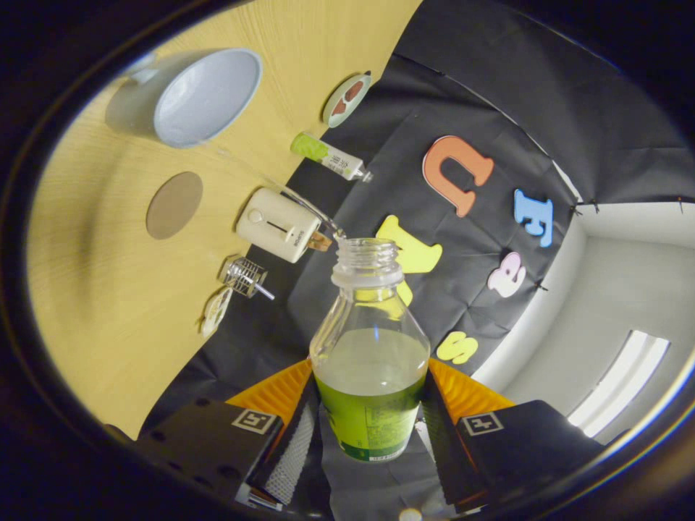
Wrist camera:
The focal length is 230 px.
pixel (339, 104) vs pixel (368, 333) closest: pixel (368, 333)
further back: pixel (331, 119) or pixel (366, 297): pixel (331, 119)
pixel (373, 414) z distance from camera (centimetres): 8.2
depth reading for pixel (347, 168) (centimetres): 48.0
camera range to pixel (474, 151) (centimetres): 71.3
